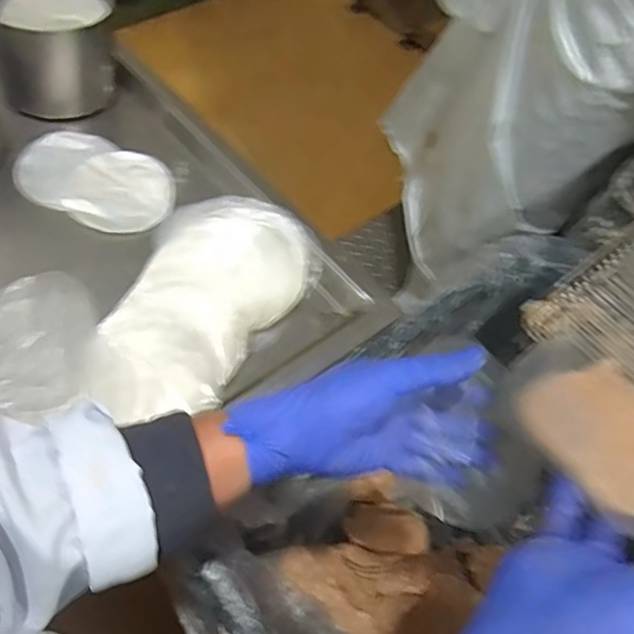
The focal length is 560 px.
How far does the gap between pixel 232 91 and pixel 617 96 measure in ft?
5.207

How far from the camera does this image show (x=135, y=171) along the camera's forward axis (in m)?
0.642

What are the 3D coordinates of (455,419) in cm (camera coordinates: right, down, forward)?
(8.6, 6.8, 38.0)

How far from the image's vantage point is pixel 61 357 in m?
0.497

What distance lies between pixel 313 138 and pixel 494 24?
1349 millimetres

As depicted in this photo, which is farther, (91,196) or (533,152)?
(533,152)

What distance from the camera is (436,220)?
3.540ft

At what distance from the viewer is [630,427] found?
34.5 centimetres

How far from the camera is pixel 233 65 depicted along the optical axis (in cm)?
210.7

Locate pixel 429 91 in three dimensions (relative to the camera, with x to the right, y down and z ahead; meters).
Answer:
(0.191, -0.405, 1.106)

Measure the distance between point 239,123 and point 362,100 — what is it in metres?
0.571

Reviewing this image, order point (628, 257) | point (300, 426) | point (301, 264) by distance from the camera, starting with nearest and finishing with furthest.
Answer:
point (300, 426) → point (628, 257) → point (301, 264)

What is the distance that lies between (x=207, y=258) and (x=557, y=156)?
53.5 cm

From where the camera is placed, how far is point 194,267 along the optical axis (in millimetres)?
542

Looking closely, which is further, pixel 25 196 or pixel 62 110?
pixel 62 110

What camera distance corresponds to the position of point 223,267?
0.540 m

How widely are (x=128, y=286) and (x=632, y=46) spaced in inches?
24.02

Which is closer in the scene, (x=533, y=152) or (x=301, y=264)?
(x=301, y=264)

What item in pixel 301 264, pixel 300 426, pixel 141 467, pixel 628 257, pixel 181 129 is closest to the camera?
pixel 141 467

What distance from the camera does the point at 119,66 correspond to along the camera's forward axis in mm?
729

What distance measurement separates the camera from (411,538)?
1.965 ft

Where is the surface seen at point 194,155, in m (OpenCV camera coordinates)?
(-0.188, -0.239, 0.840)

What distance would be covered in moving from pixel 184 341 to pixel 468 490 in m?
0.275
